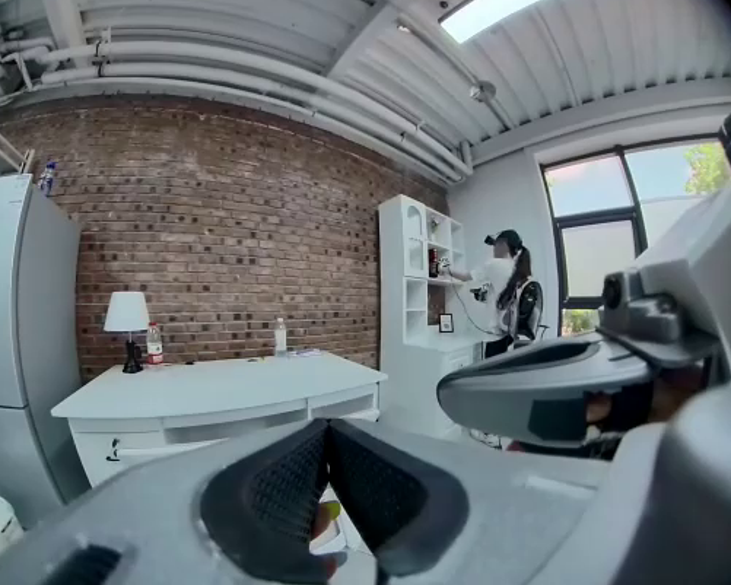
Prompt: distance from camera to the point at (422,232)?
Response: ~71.7 inches

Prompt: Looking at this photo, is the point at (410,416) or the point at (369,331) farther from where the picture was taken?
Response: the point at (369,331)

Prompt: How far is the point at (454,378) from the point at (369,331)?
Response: ~68.2 inches

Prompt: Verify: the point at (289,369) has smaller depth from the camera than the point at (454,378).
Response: no

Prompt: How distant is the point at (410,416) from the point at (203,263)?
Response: ~68.5 inches

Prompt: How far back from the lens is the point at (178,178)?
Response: ~37.9 inches

